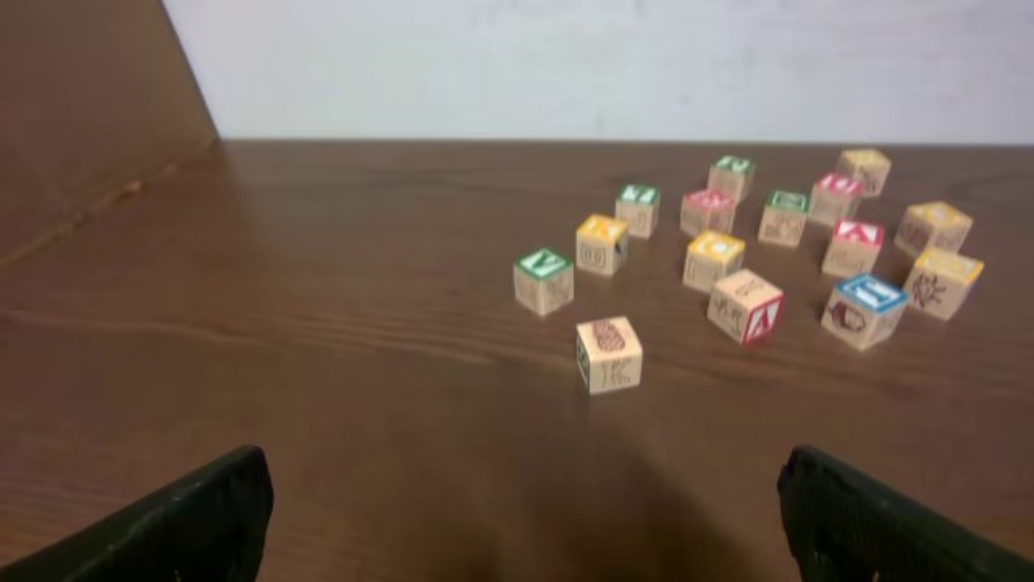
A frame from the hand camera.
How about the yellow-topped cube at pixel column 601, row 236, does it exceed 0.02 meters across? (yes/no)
Yes
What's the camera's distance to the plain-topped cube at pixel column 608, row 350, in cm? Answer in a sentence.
The distance between the lens and the plain-topped cube at pixel column 608, row 350 is 28.7 centimeters.
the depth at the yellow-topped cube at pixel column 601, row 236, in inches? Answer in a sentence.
The camera is separated from the yellow-topped cube at pixel column 601, row 236 by 14.8 inches.
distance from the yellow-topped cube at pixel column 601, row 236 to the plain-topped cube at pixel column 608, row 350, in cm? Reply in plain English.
Straight-line distance, the yellow-topped cube at pixel column 601, row 236 to the plain-topped cube at pixel column 608, row 350: 11.4 centimeters.
